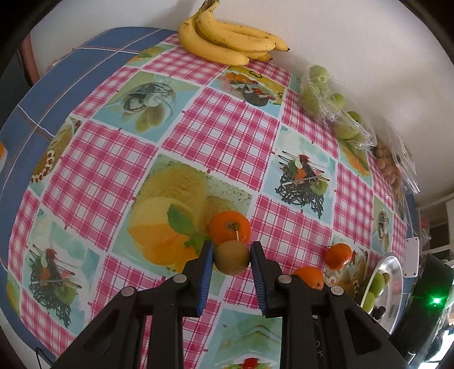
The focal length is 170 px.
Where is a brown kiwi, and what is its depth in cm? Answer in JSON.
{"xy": [232, 257], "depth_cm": 10.9}
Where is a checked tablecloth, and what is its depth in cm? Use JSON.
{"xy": [221, 133], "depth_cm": 20.1}
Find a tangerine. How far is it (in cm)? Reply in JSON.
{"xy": [230, 228], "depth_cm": 14.1}
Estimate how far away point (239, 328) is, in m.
0.14
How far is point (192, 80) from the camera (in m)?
0.21
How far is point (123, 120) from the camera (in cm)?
16.9
